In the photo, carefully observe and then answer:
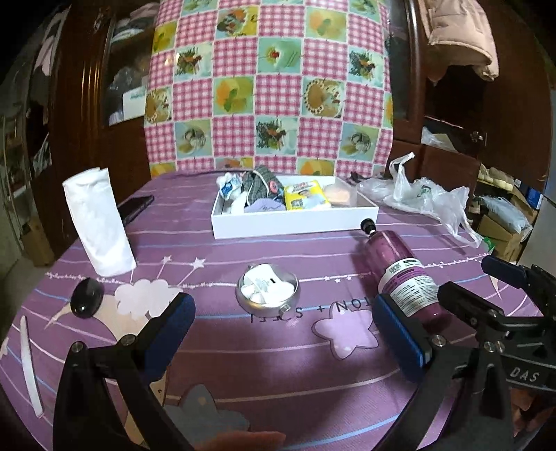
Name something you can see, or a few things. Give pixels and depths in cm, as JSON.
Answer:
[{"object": "purple cloth", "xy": [278, 364], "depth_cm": 14.9}, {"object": "grey plaid cloth", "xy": [260, 182], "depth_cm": 38.7}, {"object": "yellow tissue pack", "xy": [303, 197], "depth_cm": 35.2}, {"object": "little round tin", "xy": [267, 290], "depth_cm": 19.8}, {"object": "white tray", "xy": [292, 225], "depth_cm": 31.8}]

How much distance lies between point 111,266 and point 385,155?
0.736 meters

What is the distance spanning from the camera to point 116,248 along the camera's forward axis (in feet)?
0.701

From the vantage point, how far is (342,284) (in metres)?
0.232

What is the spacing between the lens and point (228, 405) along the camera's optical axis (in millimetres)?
114

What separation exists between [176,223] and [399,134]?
0.681m

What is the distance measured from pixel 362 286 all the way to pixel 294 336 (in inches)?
4.05

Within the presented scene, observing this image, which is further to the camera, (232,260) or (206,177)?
(206,177)

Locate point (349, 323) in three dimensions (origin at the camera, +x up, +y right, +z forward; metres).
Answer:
(-0.087, 0.064, 0.185)

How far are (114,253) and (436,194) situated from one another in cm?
53.8

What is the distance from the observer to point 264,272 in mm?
220

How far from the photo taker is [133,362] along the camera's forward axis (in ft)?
0.170

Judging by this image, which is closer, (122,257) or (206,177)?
(122,257)

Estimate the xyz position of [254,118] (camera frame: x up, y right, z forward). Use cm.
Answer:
(31.9, -7.7, 52.9)

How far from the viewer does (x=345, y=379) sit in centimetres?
13.4

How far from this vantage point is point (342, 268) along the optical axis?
25.8 cm

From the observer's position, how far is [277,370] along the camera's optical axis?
5.65 inches

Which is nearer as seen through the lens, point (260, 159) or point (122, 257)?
point (122, 257)
